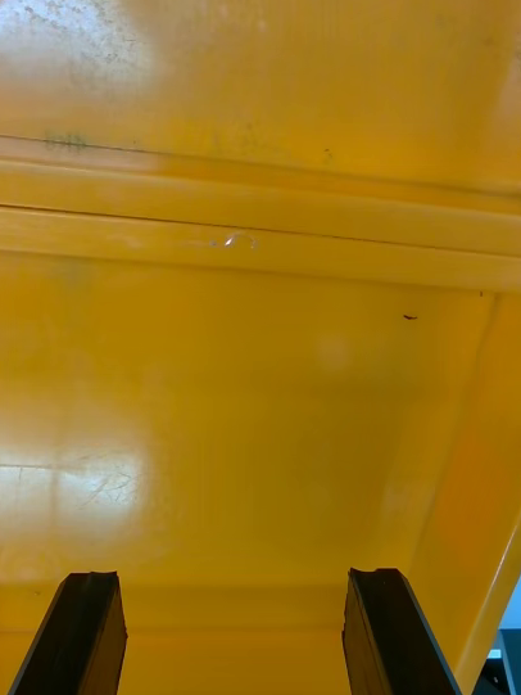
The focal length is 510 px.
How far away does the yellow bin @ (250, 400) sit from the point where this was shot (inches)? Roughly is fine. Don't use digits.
eleven inches
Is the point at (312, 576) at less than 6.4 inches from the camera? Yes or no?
no
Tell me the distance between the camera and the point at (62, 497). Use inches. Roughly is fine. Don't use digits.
eleven inches
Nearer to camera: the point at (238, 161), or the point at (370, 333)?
the point at (238, 161)
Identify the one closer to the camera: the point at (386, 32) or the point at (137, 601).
the point at (386, 32)
